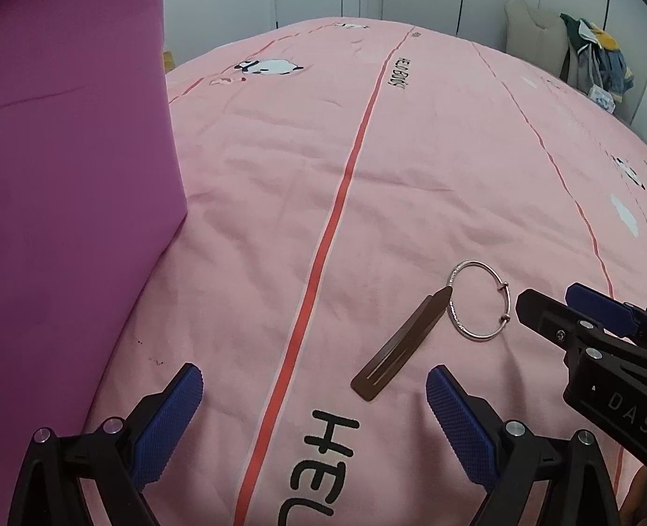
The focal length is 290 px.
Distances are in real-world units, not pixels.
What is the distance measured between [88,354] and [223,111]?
26.7 cm

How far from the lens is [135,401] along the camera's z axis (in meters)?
0.11

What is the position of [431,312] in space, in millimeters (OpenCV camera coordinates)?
(58, 26, 146)

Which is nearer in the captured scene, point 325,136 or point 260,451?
point 260,451

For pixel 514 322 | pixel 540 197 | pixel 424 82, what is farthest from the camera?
pixel 424 82

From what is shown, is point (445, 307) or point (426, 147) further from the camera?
point (426, 147)

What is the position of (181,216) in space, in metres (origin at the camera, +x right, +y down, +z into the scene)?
(-0.094, -0.032, 0.175)

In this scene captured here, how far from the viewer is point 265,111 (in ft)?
0.88

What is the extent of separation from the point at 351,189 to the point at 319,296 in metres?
0.09

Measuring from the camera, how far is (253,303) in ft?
0.48

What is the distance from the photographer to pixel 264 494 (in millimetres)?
92

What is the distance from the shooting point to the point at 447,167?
221 millimetres

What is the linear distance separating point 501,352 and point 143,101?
223 mm

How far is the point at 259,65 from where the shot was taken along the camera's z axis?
379 millimetres

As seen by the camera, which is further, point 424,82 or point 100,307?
point 424,82

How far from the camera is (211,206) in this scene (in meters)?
0.18

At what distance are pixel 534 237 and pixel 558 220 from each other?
56 millimetres

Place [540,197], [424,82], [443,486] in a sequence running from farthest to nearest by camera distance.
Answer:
[424,82] → [540,197] → [443,486]

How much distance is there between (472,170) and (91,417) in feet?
1.08

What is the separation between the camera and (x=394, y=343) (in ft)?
0.45

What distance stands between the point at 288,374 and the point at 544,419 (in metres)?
0.15

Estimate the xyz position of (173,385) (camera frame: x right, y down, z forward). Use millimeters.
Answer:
(-55, 44, 88)

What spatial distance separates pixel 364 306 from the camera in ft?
0.48
